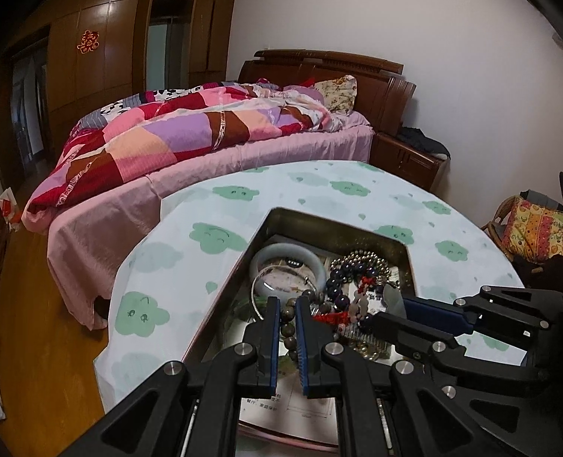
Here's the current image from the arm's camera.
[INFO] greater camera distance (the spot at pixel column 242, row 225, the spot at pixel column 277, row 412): The spot at pixel column 242, row 225.
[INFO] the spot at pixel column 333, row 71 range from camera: 161.8cm.
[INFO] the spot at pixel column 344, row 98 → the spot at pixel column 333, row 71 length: 40.2cm.
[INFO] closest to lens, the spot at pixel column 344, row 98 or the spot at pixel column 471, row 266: The spot at pixel column 471, row 266.
